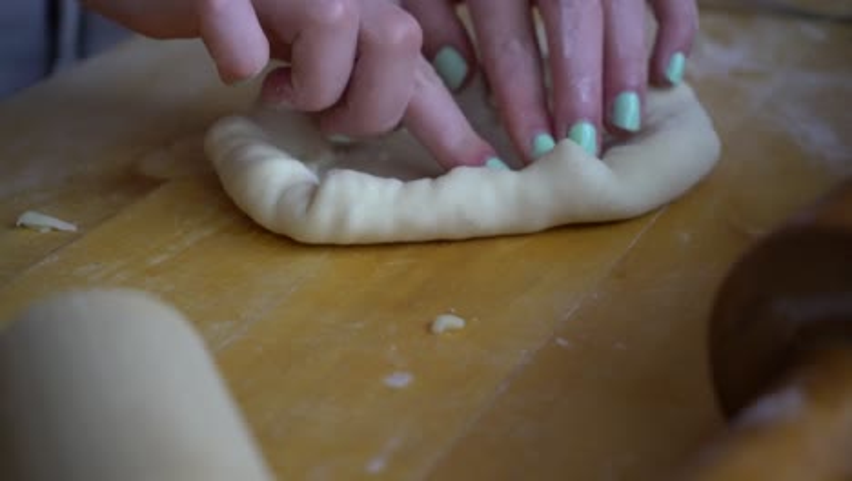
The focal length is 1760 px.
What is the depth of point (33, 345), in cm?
56.1
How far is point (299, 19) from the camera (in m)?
0.726
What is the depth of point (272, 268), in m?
0.724
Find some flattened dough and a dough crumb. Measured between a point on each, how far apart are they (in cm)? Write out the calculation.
Flattened dough: at (457, 195), depth ≈ 72.7 cm
Dough crumb: at (42, 223), depth ≈ 76.0 cm
Offset across the image ≈ 17.9 cm
Depth offset = 76.0 - 72.7 = 3.3 cm
Total distance = sqrt(offset across the image^2 + depth offset^2) = sqrt(17.9^2 + 3.3^2) = 18.2 cm
